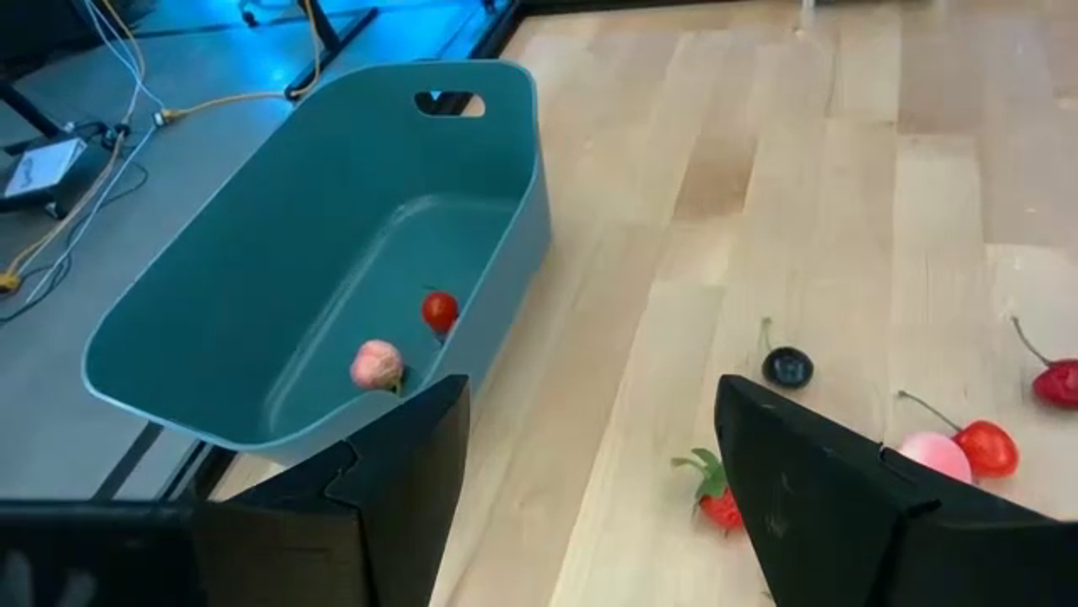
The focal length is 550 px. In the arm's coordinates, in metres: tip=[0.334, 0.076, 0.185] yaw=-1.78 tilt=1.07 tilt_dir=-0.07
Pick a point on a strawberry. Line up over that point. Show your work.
Strawberry: at (716, 504)
Where the gripper would land: below the image
Offset right in the image ≈ 0.031 m
Offset up in the image ≈ 0.037 m
Image right, in the arm's axes = (cos(yaw), sin(yaw)) = (cos(-1.78), sin(-1.78)) = (-0.208, -0.978)
Image up, in the arm's axes = (-sin(yaw), cos(yaw)) = (0.978, -0.208)
Move = offset right · image right + offset up · image up = 0.031 · (-0.208, -0.978) + 0.037 · (0.978, -0.208) = (0.030, -0.038) m
New position = tip + move = (0.334, 0.076) + (0.030, -0.038) = (0.364, 0.038) m
Distance to move = √(0.030² + (-0.038)²) = 0.048 m
Already lined up (within 0.02 m)? 0.048 ≥ 0.02, so no
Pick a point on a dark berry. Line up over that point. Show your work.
Dark berry: at (787, 363)
Where the gripper would land: below the image
Offset right in the image ≈ 0.081 m
Offset up in the image ≈ 0.109 m
Image right, in the arm's axes = (cos(yaw), sin(yaw)) = (cos(-1.78), sin(-1.78)) = (-0.208, -0.978)
Image up, in the arm's axes = (-sin(yaw), cos(yaw)) = (0.978, -0.208)
Move = offset right · image right + offset up · image up = 0.081 · (-0.208, -0.978) + 0.109 · (0.978, -0.208) = (0.090, -0.102) m
New position = tip + move = (0.334, 0.076) + (0.090, -0.102) = (0.424, -0.026) m
Distance to move = √(0.090² + (-0.102)²) = 0.136 m
Already lined up (within 0.02 m)? 0.136 ≥ 0.02, so no
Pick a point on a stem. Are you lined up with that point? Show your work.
Stem: at (903, 395)
Where the gripper would land: below the image
Offset right in the image ≈ 0.137 m
Offset up in the image ≈ 0.093 m
Image right, in the arm's axes = (cos(yaw), sin(yaw)) = (cos(-1.78), sin(-1.78)) = (-0.208, -0.978)
Image up, in the arm's axes = (-sin(yaw), cos(yaw)) = (0.978, -0.208)
Move = offset right · image right + offset up · image up = 0.137 · (-0.208, -0.978) + 0.093 · (0.978, -0.208) = (0.062, -0.153) m
New position = tip + move = (0.334, 0.076) + (0.062, -0.153) = (0.396, -0.077) m
Distance to move = √(0.062² + (-0.153)²) = 0.165 m
Lined up (within 0.02 m)? 0.165 ≥ 0.02, so no
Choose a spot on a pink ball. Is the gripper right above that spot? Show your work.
Pink ball: at (927, 447)
Where the gripper would land: below the image
Offset right in the image ≈ 0.125 m
Offset up in the image ≈ 0.052 m
Image right, in the arm's axes = (cos(yaw), sin(yaw)) = (cos(-1.78), sin(-1.78)) = (-0.208, -0.978)
Image up, in the arm's axes = (-sin(yaw), cos(yaw)) = (0.978, -0.208)
Move = offset right · image right + offset up · image up = 0.125 · (-0.208, -0.978) + 0.052 · (0.978, -0.208) = (0.025, -0.133) m
New position = tip + move = (0.334, 0.076) + (0.025, -0.133) = (0.359, -0.057) m
Distance to move = √(0.025² + (-0.133)²) = 0.135 m
Lined up (within 0.02 m)? 0.135 ≥ 0.02, so no
